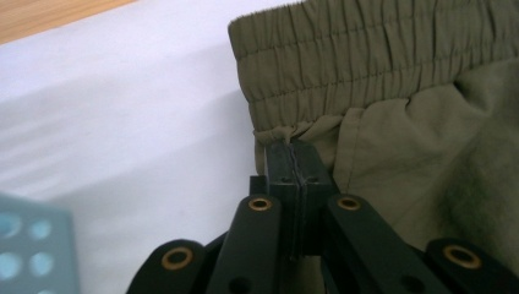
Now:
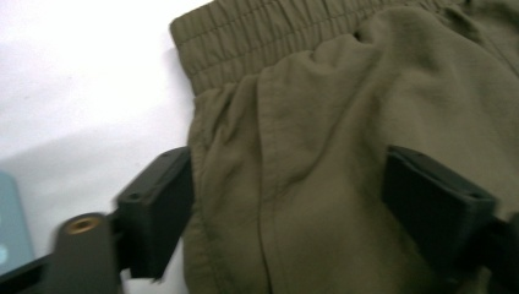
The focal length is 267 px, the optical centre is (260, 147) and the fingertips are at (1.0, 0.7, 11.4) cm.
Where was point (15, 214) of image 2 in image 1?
[68, 254]
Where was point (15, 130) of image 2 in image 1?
[75, 166]
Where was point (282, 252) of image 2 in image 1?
out of view
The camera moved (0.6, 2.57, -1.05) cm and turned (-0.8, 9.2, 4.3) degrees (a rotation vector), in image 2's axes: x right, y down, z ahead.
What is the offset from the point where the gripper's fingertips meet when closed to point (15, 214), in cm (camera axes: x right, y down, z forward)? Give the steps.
In image 1: (68, 254)
Lens distortion: small
Without the rotation = (68, 254) rotated by (0.8, -9.2, -4.3) degrees = (6, 282)
Parallax in y = 282 - 214 = 68 px
Pixels from centre = 282 - 147 = 135 px
Depth = (focal length * move down - pixels from centre * move ahead) / parallax = (267 * 2.57 - 135 * (-1.05)) / 68 = (686.19 - (-141.75)) / 68 = 827.94 / 68 = 12.2 cm
Right of the camera = (x - centre x) * depth / focal length = (15 - 260) * 12.2 / 267 = -11.2 cm
Down from the camera = (y - centre y) * depth / focal length = (214 - 147) * 12.2 / 267 = 3.1 cm
Offset = (right, down, depth) - fingertips = (-11.2, 3.1, 12.2) - (1.0, 0.7, 11.4) = (-12.2, 2.4, 0.8) cm
Between the fingers? no
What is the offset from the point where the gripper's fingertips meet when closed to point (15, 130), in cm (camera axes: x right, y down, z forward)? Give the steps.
In image 1: (75, 166)
Lens distortion: small
Without the rotation = (75, 166) rotated by (0.8, -9.2, -4.3) degrees = (5, 182)
Parallax in y = 182 - 130 = 52 px
Pixels from centre = 182 - 147 = 35 px
Depth = (focal length * move down - pixels from centre * move ahead) / parallax = (267 * 2.57 - 35 * (-1.05)) / 52 = (686.19 - (-36.75)) / 52 = 722.94 / 52 = 13.9 cm
Right of the camera = (x - centre x) * depth / focal length = (15 - 260) * 13.9 / 267 = -12.8 cm
Down from the camera = (y - centre y) * depth / focal length = (130 - 147) * 13.9 / 267 = -0.9 cm
Offset = (right, down, depth) - fingertips = (-12.8, -0.9, 13.9) - (1.0, 0.7, 11.4) = (-13.8, -1.6, 2.5) cm
Between the fingers? no
